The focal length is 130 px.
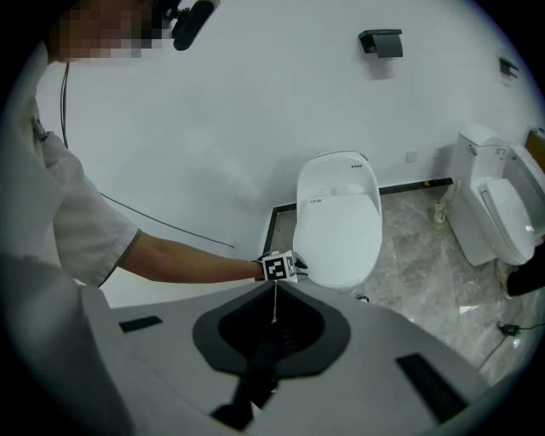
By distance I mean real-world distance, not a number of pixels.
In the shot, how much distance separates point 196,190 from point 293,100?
28.97 inches

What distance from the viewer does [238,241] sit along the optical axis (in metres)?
0.896

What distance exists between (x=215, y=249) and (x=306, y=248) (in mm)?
534

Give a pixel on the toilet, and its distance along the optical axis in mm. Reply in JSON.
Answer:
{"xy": [335, 174], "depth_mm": 577}

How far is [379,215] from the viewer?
1.521 feet

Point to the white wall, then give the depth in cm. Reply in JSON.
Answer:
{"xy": [213, 111], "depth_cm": 63.5}

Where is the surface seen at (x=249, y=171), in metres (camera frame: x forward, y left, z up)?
(1.012, 0.206, 0.379)

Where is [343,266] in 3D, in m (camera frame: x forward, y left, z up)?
(0.439, -0.261, -0.185)

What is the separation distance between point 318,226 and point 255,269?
1.193ft

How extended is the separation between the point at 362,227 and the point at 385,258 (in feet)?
1.687

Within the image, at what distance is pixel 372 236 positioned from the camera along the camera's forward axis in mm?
434

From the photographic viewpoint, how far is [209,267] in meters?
0.262

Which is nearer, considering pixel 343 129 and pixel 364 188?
pixel 364 188

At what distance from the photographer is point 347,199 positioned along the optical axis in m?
0.561

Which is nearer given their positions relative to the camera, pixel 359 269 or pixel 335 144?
pixel 359 269

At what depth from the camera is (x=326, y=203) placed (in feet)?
2.011

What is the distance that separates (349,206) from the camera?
1.778 feet

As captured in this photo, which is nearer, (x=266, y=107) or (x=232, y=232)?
(x=266, y=107)

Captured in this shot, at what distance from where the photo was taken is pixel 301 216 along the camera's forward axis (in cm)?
66.3
